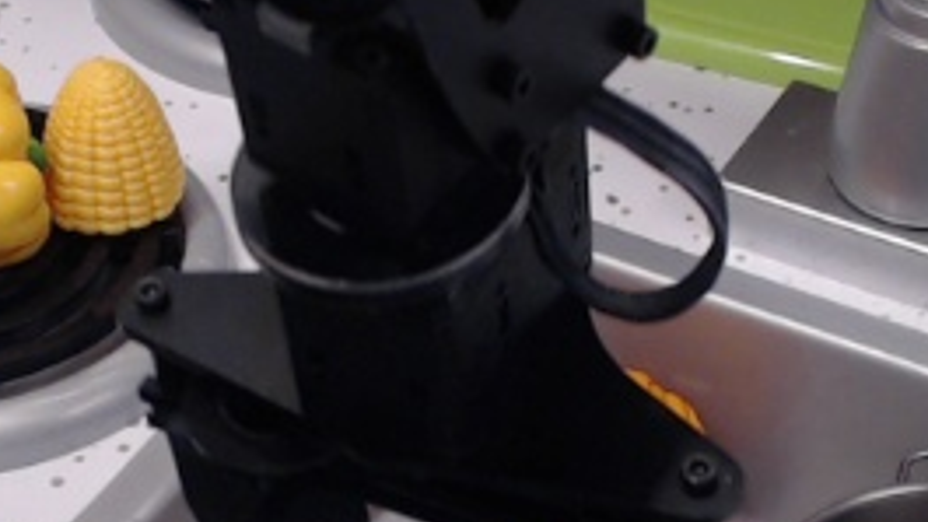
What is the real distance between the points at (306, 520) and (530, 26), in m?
0.13
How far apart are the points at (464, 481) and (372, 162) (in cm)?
6.6
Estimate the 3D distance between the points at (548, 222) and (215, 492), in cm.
7.3
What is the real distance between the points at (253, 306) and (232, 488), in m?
0.03
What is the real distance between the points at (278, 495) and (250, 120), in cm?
9.1
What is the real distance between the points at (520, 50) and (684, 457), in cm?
7.6
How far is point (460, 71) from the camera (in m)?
0.24
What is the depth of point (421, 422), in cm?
30.2
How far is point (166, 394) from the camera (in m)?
0.34
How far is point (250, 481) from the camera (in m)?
0.34
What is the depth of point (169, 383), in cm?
34.4
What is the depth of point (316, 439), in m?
0.34
